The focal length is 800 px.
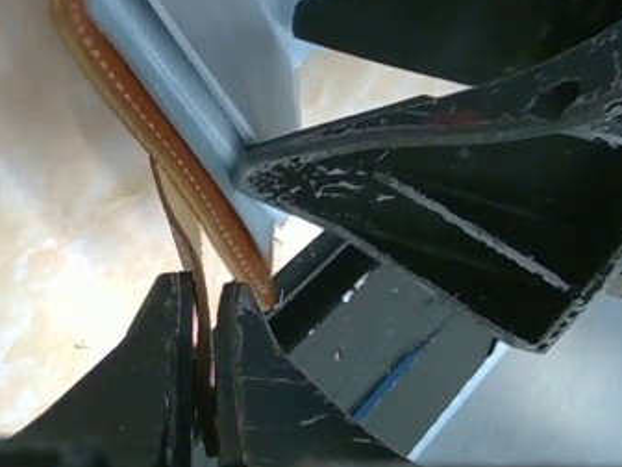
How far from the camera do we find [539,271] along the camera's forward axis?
171 millimetres

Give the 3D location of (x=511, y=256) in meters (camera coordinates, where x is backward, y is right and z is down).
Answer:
(-0.173, 0.041, 0.005)

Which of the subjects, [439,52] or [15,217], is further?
[439,52]

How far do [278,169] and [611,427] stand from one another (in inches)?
21.69

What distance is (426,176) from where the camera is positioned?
17.4 centimetres

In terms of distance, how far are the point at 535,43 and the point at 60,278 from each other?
0.144m

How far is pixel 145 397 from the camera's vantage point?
8.8cm

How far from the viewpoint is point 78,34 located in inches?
5.28

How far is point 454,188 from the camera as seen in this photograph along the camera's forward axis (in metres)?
0.175

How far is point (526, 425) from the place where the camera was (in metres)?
0.511

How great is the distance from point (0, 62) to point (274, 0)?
3.29 inches

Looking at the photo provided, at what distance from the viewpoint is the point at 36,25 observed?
0.591 feet

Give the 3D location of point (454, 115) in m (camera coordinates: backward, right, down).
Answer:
(-0.157, 0.027, -0.023)

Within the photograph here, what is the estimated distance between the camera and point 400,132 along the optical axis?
16.4 cm

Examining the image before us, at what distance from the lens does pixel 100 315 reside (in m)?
0.226

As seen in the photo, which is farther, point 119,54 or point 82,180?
point 82,180

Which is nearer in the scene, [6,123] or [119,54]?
[119,54]

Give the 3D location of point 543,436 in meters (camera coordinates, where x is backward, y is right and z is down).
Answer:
(-0.542, 0.146, 0.129)

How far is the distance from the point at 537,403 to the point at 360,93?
0.980 feet

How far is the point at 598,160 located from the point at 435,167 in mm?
31

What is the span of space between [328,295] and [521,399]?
0.221 meters

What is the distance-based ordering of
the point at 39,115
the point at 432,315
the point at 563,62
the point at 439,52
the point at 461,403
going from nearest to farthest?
the point at 563,62
the point at 39,115
the point at 439,52
the point at 432,315
the point at 461,403

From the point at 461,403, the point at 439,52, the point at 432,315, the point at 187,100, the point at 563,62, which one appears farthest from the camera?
the point at 461,403
